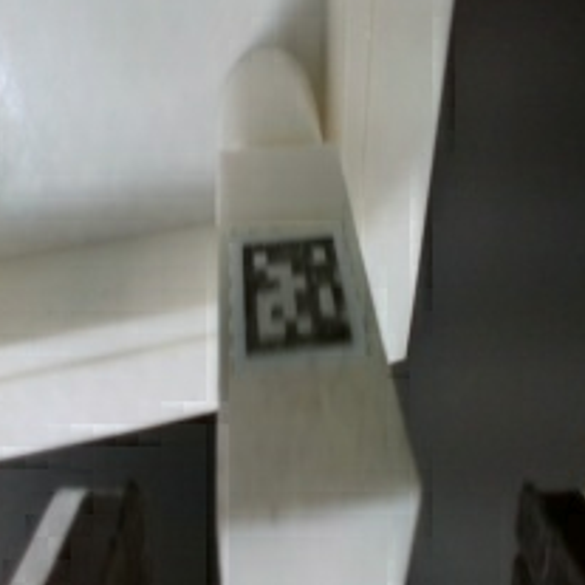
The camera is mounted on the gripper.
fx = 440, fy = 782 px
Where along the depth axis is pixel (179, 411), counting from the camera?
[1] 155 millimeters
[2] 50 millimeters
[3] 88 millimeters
[1]

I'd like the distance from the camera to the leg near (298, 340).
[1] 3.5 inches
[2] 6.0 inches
[1]

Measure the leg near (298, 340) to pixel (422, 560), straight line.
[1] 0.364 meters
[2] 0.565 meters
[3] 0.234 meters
[3]

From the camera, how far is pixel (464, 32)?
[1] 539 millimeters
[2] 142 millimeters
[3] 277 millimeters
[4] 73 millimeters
[2]

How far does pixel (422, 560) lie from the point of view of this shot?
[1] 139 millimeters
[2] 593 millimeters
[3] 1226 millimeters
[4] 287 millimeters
[4]

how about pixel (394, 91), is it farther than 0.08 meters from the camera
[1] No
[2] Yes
[2]

